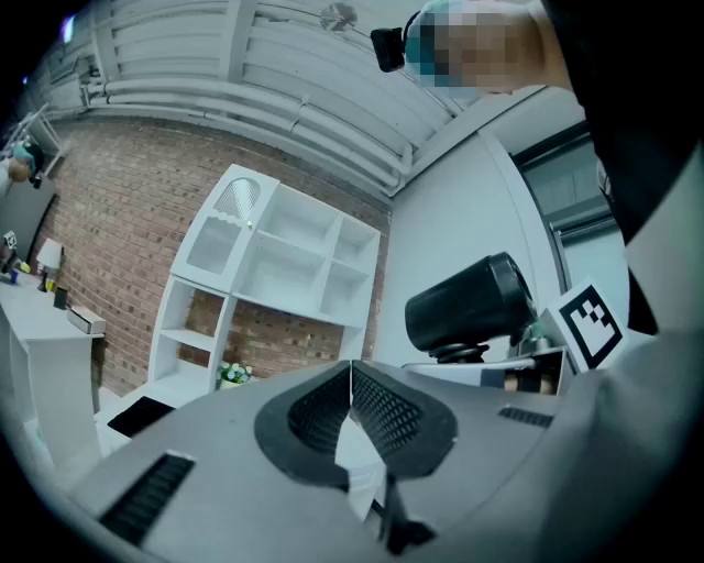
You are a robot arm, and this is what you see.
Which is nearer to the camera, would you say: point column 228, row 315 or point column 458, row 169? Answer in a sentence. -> Point column 228, row 315 is closer to the camera.
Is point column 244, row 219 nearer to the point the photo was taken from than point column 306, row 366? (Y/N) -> Y
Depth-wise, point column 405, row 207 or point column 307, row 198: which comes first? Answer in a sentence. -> Point column 307, row 198 is closer.
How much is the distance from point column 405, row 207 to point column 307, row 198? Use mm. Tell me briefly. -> Roughly 1028 millimeters in a straight line.
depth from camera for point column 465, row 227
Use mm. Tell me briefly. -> 913 millimeters from the camera.
